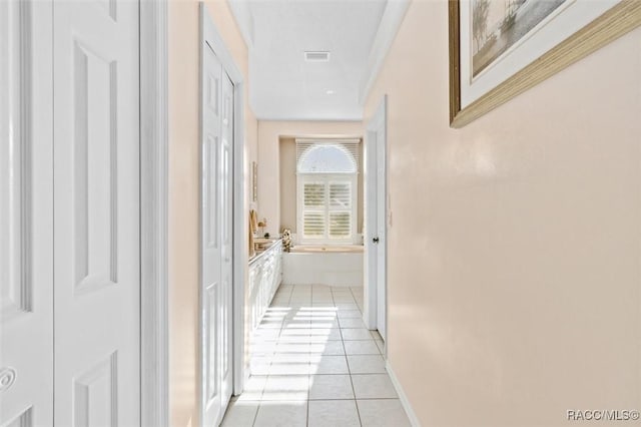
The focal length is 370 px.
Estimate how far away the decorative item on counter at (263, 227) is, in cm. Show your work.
Opposite edges: (262, 218), (266, 238)
Real size ≈ 34.4 cm
Size in pixels = √((266 - 262)² + (238 - 218)²) = 20 px
Distance = focal length × real size / size in pixels = 370 × 34.4 / 20 = 636.4 cm
